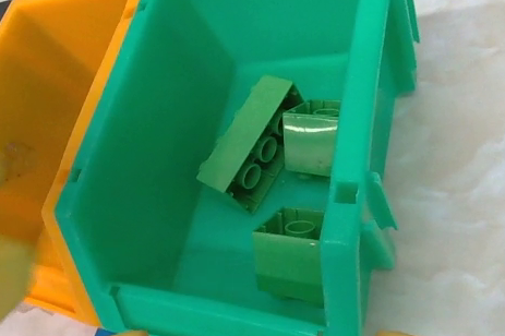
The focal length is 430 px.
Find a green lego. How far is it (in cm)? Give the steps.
Location: (243, 165)
Opposite edges: (226, 192), (292, 84)
Size in pixels = sqrt((292 - 226)^2 + (192 - 84)^2) = 127 px
Actual size ≈ 6.1 cm
Depth = focal length * actual size / size in pixels = 430 * 6.1 / 127 = 20.7 cm
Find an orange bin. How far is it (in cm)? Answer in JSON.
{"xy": [45, 66], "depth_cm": 28.5}
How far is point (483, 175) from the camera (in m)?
0.184
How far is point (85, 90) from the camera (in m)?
0.313
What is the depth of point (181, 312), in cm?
17.0
